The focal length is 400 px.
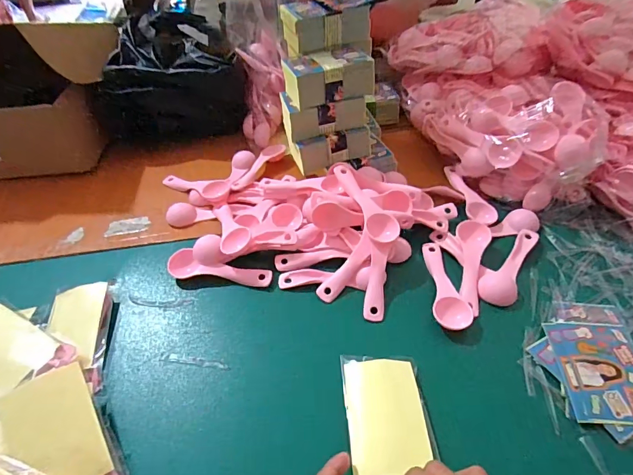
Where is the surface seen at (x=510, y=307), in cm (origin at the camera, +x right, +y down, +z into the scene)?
(19.5, 7.0, 40.6)

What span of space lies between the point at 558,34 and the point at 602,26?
49mm

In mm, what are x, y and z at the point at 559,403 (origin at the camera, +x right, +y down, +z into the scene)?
(202, 138, 335)

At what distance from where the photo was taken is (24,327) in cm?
37.2

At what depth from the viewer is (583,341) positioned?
1.200 ft

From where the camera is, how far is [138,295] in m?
0.424

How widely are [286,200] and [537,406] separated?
13.17 inches

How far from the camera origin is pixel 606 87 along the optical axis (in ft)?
1.680

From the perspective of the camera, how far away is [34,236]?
1.625 feet

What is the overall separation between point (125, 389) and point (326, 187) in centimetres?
28.9

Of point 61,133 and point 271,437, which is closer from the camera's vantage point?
point 271,437

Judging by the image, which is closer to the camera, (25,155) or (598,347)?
(598,347)

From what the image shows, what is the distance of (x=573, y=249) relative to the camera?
45.3 centimetres

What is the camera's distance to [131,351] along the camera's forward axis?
38.0cm

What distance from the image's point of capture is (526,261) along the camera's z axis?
0.444 m

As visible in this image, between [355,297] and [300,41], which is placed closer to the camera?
[355,297]

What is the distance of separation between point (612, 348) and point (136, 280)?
18.45 inches

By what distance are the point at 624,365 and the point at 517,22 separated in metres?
0.474

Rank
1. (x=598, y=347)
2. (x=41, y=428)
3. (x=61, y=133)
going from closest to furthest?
(x=41, y=428), (x=598, y=347), (x=61, y=133)

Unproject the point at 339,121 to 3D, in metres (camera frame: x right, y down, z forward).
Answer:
(0.027, -0.138, 0.479)

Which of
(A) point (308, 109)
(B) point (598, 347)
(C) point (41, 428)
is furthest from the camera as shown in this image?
(A) point (308, 109)

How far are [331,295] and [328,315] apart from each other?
22mm

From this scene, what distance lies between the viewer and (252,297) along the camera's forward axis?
1.387 ft
